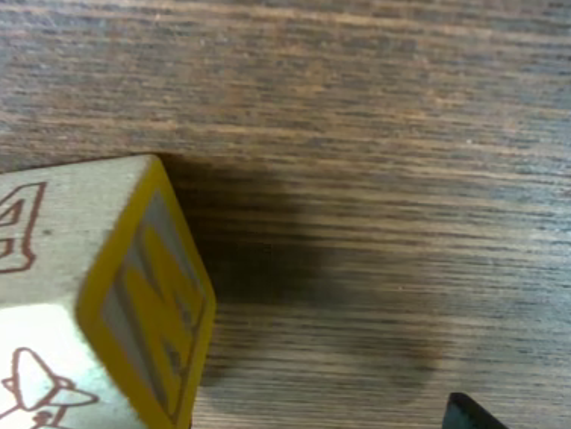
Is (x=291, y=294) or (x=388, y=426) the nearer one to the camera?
(x=291, y=294)

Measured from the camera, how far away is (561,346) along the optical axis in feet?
0.286

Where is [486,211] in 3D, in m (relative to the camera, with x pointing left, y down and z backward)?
(-0.029, 0.000, -0.070)

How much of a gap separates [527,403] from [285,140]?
79mm

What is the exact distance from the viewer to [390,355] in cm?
9.2

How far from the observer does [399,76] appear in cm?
5.9

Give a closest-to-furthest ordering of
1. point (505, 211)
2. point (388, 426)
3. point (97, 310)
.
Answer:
point (97, 310), point (505, 211), point (388, 426)

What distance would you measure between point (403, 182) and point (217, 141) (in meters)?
0.026

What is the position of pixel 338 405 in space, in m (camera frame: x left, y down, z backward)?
(-0.011, 0.041, -0.103)

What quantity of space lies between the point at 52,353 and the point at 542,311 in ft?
0.247

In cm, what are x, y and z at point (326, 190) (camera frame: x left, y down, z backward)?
(-0.6, -0.3, -7.0)

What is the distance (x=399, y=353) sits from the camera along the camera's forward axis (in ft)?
0.299

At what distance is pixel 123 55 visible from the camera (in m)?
0.060

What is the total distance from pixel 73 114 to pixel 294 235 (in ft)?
0.112

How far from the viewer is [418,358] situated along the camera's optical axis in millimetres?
92

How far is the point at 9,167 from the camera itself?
2.79 inches

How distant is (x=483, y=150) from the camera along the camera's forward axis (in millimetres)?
64

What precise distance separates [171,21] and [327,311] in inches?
2.04

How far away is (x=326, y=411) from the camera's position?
0.342ft

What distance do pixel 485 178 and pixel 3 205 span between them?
0.206ft

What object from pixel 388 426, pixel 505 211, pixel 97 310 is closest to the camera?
pixel 97 310

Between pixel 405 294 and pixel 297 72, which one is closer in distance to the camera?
pixel 297 72
